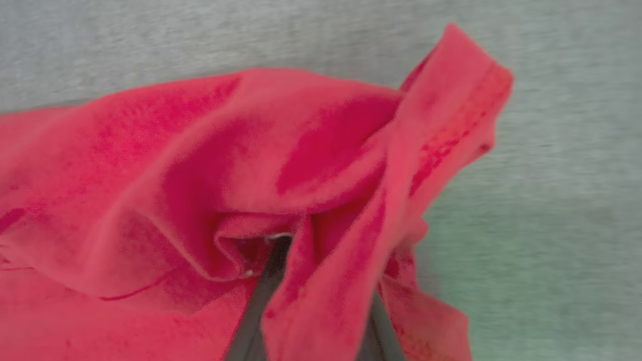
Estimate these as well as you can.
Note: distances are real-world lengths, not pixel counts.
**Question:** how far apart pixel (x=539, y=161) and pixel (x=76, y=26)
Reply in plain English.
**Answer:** Straight line: 216 millimeters.

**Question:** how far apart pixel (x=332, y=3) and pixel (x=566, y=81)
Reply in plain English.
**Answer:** Straight line: 96 millimeters.

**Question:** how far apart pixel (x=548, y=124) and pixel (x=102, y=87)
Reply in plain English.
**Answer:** Straight line: 191 millimeters.

